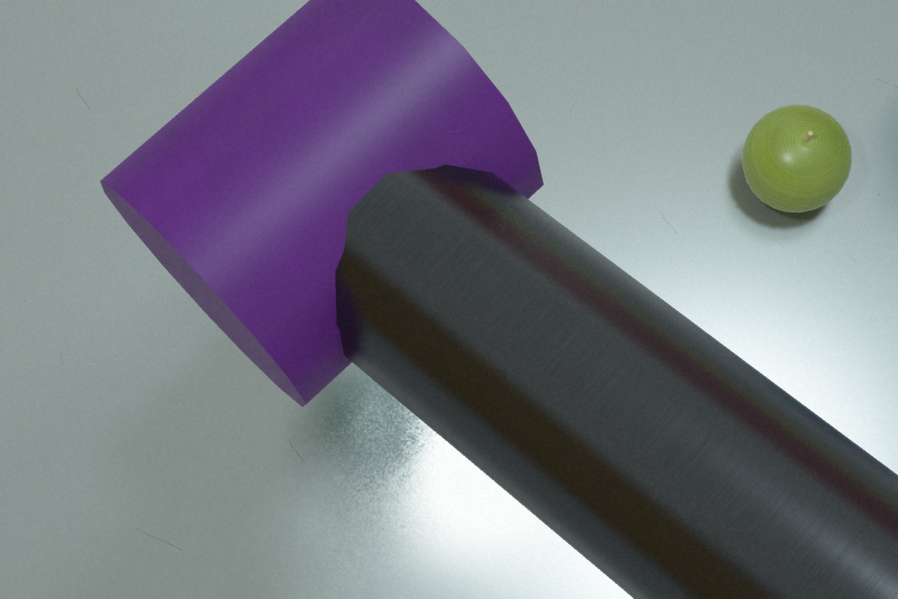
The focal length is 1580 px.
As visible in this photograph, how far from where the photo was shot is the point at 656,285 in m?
0.899

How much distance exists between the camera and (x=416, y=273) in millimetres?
397

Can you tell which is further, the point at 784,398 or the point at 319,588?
the point at 319,588

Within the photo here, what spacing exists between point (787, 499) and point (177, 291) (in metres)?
0.592

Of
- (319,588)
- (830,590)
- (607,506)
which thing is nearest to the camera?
(830,590)

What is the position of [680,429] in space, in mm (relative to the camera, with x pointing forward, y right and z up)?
(370, 54, -30)

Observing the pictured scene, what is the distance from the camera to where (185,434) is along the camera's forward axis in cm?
87.9

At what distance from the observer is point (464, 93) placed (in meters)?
0.413

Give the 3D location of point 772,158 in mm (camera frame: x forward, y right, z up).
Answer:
(866, 178, 77)

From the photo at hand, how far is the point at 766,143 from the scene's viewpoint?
86.9 cm

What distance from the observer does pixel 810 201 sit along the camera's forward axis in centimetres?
87.4

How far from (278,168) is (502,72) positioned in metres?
0.548

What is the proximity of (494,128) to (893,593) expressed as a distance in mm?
156

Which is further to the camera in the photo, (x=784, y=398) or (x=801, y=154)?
(x=801, y=154)

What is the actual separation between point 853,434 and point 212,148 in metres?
0.558

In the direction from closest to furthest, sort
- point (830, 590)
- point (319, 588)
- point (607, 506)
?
point (830, 590) < point (607, 506) < point (319, 588)

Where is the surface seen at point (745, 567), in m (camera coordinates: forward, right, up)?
(0.359, 0.068, -0.061)

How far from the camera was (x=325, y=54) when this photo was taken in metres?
0.415

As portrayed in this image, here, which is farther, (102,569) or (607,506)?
(102,569)

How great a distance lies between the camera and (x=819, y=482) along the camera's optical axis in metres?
0.363

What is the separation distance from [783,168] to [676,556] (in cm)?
53.0

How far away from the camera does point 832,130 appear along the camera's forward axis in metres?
0.868

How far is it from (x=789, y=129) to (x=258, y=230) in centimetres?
52.8
